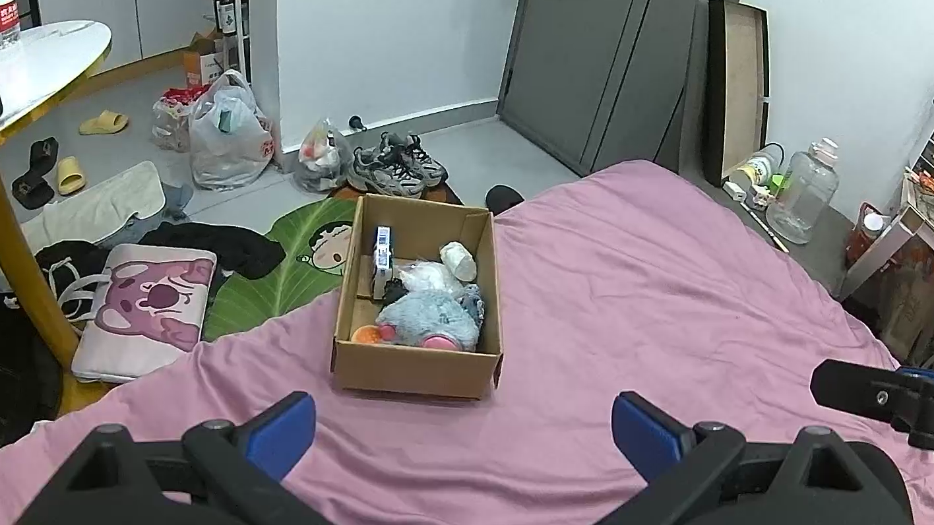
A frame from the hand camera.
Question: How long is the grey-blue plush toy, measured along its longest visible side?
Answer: 10.8 centimeters

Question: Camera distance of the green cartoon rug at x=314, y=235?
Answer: 127.7 centimeters

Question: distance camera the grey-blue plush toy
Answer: 46.0 centimeters

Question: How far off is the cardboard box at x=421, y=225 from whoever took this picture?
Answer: 57.4 centimeters

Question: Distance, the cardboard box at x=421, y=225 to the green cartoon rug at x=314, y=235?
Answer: 78.9 centimeters

